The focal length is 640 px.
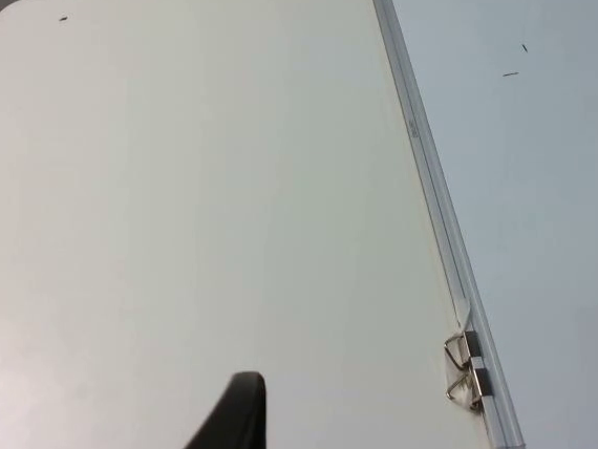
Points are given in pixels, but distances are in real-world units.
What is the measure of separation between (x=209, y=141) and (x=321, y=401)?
270 millimetres

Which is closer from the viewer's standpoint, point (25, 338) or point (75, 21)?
point (25, 338)

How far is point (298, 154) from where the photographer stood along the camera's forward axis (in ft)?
1.850

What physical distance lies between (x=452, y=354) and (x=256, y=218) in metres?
0.188

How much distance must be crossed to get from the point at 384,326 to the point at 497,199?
0.144 m

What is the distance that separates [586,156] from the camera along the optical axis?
1.725 ft

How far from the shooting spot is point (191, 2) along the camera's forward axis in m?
0.729

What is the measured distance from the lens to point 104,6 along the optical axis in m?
0.739

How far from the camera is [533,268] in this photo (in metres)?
0.464

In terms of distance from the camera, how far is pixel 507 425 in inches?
15.51

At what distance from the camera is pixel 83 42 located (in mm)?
697

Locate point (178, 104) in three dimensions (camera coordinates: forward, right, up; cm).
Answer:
(62.0, -11.5, 11.5)

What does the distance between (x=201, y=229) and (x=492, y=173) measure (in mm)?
239

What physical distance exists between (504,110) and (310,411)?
1.045 ft

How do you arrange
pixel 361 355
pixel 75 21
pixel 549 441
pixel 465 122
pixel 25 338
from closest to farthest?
pixel 549 441
pixel 361 355
pixel 25 338
pixel 465 122
pixel 75 21

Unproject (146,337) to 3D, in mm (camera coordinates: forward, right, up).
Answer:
(459, -109, -81)

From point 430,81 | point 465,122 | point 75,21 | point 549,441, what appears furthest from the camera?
point 75,21

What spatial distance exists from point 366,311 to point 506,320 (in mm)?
94

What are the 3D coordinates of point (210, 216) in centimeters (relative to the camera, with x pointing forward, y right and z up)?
(52.6, -7.3, 0.6)

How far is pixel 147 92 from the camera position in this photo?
634 mm

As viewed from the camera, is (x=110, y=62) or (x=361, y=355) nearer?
(x=361, y=355)

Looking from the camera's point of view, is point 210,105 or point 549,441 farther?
point 210,105

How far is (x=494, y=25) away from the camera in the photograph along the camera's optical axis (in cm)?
64.4
